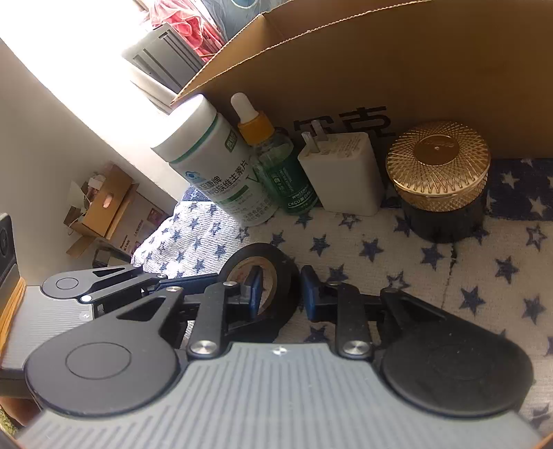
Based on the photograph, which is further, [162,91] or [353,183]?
[162,91]

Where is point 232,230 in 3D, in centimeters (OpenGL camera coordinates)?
(-4.5, -1.8, -24.4)

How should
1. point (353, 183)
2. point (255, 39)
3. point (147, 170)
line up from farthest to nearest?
point (147, 170), point (255, 39), point (353, 183)

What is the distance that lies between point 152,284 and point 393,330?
159 millimetres

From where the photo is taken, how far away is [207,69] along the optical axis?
0.717ft

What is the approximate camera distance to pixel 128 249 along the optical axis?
108.5cm

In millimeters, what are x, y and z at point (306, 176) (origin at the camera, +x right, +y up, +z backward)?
(20, 25, -189)

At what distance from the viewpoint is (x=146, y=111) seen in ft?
3.326

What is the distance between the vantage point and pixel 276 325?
5.32 inches

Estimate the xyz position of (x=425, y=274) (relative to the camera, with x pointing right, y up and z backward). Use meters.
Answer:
(0.083, -0.036, -0.128)

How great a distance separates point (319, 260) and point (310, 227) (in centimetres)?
3.1

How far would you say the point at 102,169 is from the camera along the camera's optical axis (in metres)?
1.038

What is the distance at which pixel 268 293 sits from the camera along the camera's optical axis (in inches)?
5.61

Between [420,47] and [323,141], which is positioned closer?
[420,47]

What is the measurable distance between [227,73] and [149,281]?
15.2 centimetres

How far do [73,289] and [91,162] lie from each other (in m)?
1.214

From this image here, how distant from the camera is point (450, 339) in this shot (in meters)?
0.052

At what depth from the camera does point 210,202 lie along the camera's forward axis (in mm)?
286

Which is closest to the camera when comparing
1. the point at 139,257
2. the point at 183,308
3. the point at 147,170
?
the point at 183,308

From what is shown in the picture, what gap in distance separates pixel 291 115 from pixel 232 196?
74 millimetres

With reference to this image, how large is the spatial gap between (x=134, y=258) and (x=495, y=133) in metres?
0.430

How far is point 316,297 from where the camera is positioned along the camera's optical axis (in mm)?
96

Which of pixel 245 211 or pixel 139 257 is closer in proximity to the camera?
pixel 245 211
